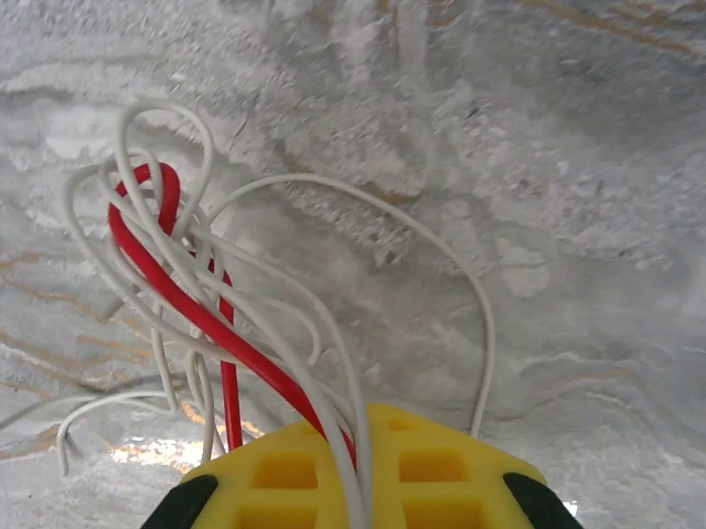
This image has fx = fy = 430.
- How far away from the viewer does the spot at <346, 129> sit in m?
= 0.112
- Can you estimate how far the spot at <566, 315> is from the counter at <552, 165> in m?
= 0.039
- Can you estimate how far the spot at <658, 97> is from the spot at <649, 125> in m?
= 0.007
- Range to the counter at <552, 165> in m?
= 0.108
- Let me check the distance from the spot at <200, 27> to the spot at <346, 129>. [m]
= 0.048
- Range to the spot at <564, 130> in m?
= 0.108
